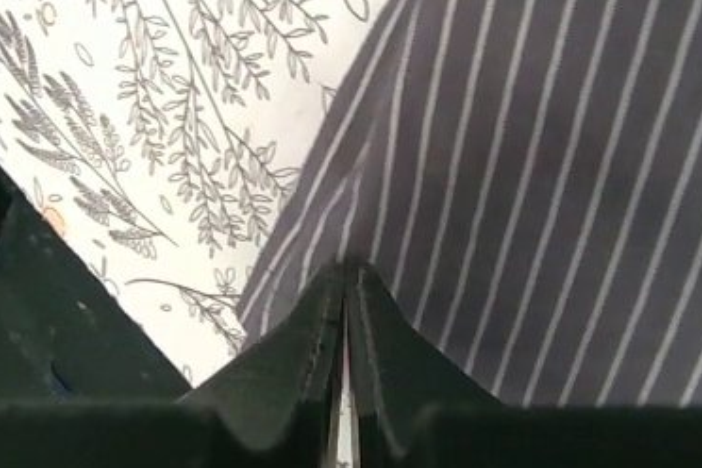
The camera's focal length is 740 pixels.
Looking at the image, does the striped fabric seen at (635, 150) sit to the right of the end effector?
Yes

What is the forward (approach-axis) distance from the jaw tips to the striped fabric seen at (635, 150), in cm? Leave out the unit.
0.8

